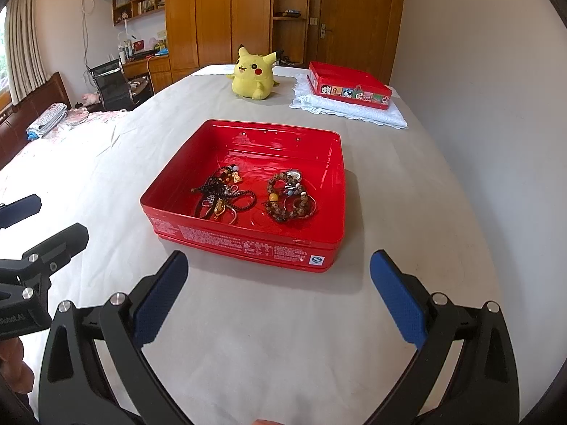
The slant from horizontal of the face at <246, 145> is 80°.
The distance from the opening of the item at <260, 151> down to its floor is 63 mm.
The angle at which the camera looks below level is 50°.
